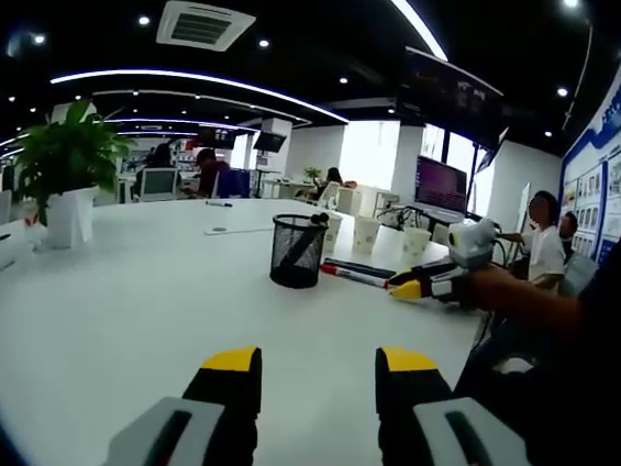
proximity winner the surface at (452, 347) vs the surface at (275, 115) = the surface at (452, 347)
proximity winner the surface at (398, 169) vs the surface at (285, 380) = the surface at (285, 380)
proximity winner the surface at (152, 302) vs the surface at (412, 85) = the surface at (152, 302)
the surface at (130, 191) distance from lens = 96.1 in
straight-line distance the surface at (130, 191) to the surface at (398, 169) = 197.7 in
the surface at (275, 115) distance from the surface at (285, 380) = 247.1 in
